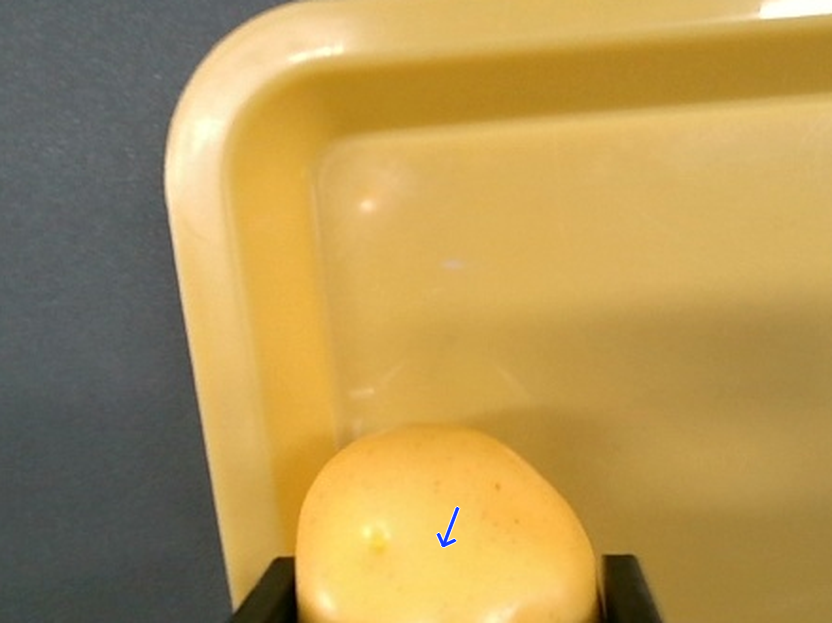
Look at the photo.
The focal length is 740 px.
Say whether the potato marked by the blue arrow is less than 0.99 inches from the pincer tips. nope
